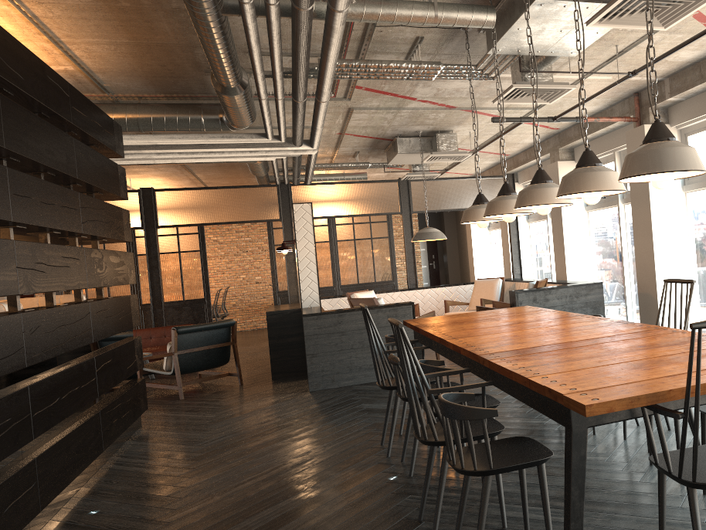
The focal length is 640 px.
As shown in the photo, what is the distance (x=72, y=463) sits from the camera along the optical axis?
4.60 m

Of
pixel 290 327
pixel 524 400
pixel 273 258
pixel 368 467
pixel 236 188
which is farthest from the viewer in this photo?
pixel 273 258

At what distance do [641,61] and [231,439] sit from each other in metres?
5.06

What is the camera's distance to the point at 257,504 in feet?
13.0

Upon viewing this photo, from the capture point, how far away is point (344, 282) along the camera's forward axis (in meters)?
12.5

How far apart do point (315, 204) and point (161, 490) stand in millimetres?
7358

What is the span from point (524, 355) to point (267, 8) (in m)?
2.33

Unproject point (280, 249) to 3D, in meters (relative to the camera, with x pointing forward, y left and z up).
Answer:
(8.60, 0.85, 0.20)

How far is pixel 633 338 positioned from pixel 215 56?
339 centimetres

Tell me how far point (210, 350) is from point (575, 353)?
5.86m

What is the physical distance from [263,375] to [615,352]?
21.4 feet

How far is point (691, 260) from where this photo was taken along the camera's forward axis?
7.01 m

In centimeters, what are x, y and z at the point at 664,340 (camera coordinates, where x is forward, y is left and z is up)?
(296, -153, -38)

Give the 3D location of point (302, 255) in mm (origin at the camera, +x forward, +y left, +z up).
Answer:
(8393, 578, 118)

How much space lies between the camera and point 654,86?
6827mm

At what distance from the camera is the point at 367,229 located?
12.6 metres

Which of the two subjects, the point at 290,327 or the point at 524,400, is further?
the point at 290,327

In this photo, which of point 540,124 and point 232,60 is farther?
point 540,124

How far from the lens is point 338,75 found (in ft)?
18.3

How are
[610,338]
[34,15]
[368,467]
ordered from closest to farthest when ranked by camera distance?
[610,338], [368,467], [34,15]

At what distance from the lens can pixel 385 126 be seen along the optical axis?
878cm

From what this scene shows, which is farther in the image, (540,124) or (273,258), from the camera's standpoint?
(273,258)

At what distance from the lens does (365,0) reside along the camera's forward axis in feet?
13.6
